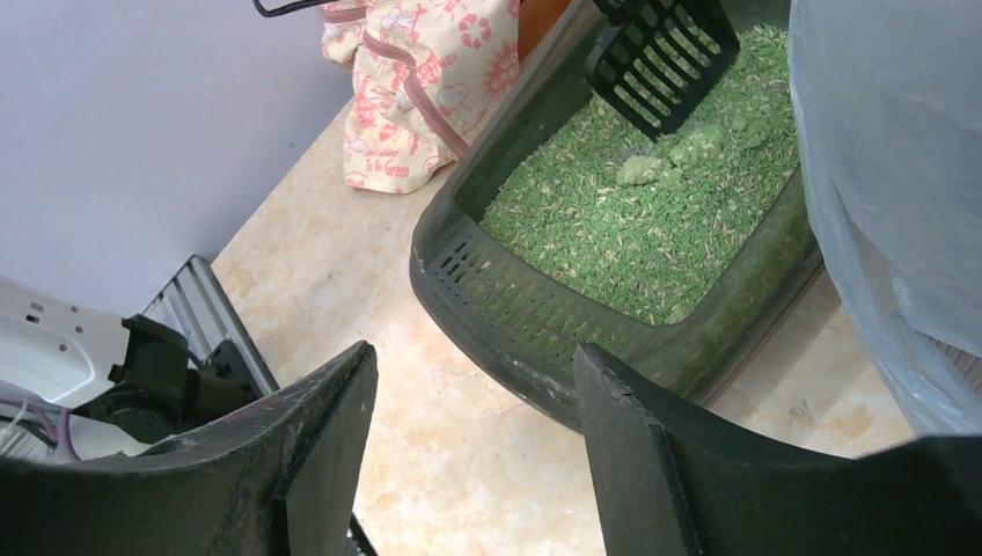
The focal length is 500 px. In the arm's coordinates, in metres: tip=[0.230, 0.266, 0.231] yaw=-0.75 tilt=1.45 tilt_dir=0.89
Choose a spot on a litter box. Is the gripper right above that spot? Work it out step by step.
Litter box: at (513, 317)
Spot straight below the gripper: (641, 481)
Error right in the image ≈ -0.051 m
Error up in the image ≈ 0.091 m
Image right, in the arm's axes = (cos(yaw), sin(yaw)) = (cos(-0.75), sin(-0.75)) = (0.732, -0.682)
Image up, in the arm's axes = (-sin(yaw), cos(yaw)) = (0.682, 0.732)
Move = error right × image right + error up × image up = -0.051 × (0.732, -0.682) + 0.091 × (0.682, 0.732) = (0.025, 0.101) m
New position = tip + move = (0.230, 0.266) + (0.025, 0.101) = (0.255, 0.367) m
Distance to move = √(0.025² + 0.101²) = 0.104 m
Lined up (within 0.02 m)? 0.104 ≥ 0.02, so no
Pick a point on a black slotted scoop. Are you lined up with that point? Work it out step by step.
Black slotted scoop: at (666, 51)
Spot straight below the gripper: (641, 481)
Error right in the image ≈ 0.083 m
Error up in the image ≈ 0.293 m
Image right, in the arm's axes = (cos(yaw), sin(yaw)) = (cos(-0.75), sin(-0.75)) = (0.732, -0.682)
Image up, in the arm's axes = (-sin(yaw), cos(yaw)) = (0.682, 0.732)
Move = error right × image right + error up × image up = 0.083 × (0.732, -0.682) + 0.293 × (0.682, 0.732) = (0.261, 0.158) m
New position = tip + move = (0.230, 0.266) + (0.261, 0.158) = (0.491, 0.424) m
Distance to move = √(0.261² + 0.158²) = 0.305 m
Lined up (within 0.02 m)? 0.305 ≥ 0.02, so no
